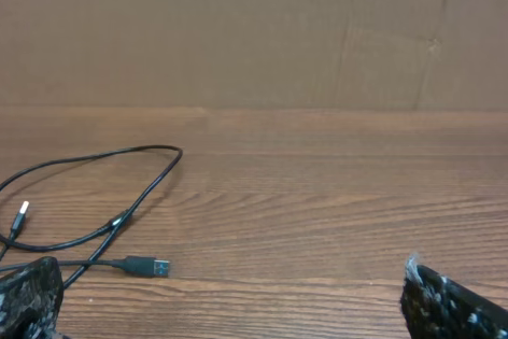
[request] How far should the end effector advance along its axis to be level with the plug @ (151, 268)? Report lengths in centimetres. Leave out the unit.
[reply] 15.6
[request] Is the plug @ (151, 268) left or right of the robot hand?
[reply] left
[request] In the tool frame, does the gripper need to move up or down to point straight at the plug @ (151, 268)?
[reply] down
